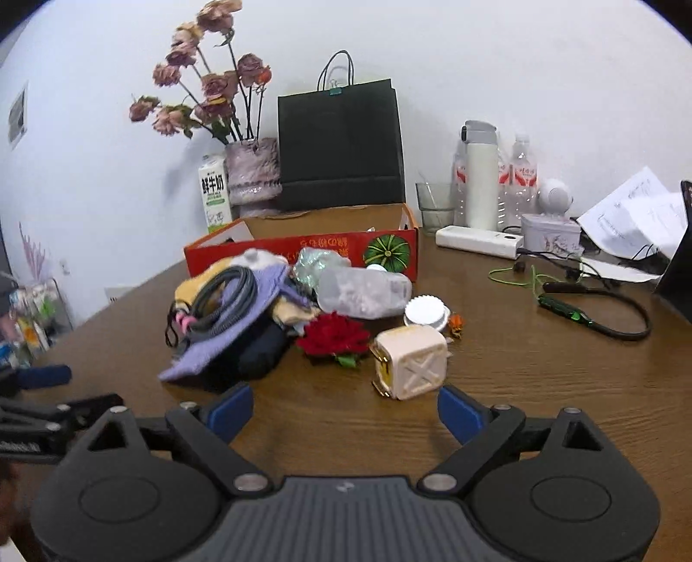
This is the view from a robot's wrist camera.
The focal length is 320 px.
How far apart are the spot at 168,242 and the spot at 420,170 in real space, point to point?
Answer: approx. 79.3 cm
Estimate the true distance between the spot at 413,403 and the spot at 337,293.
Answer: approx. 11.7 cm
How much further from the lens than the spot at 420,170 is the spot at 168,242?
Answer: approx. 25.7 cm
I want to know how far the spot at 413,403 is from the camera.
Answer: approx. 21.5 cm
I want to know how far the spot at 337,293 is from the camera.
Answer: approx. 28.0 cm
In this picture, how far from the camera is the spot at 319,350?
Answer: approx. 24.9 cm
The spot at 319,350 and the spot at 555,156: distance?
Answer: approx. 69.0 cm
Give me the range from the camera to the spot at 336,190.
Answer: approx. 62.2 cm
